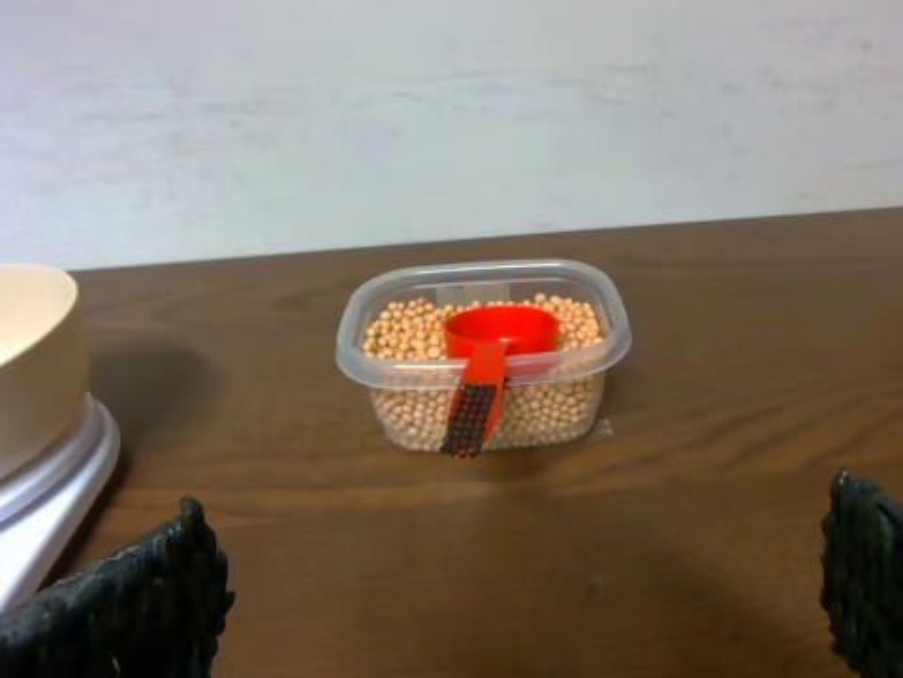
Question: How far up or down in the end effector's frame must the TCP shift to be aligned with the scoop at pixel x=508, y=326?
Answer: Down by 7.2 cm

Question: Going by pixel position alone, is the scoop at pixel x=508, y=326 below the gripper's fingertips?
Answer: Nope

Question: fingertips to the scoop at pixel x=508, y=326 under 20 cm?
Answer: Nope

